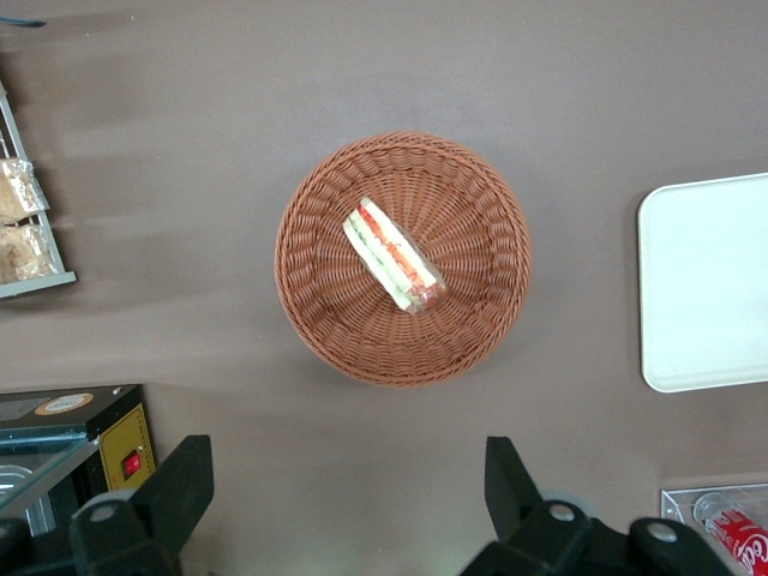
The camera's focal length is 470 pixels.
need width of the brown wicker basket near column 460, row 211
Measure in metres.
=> 0.292 meters
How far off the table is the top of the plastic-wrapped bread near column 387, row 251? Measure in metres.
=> 0.131 meters
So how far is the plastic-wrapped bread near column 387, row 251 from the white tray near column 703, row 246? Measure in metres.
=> 0.403 meters
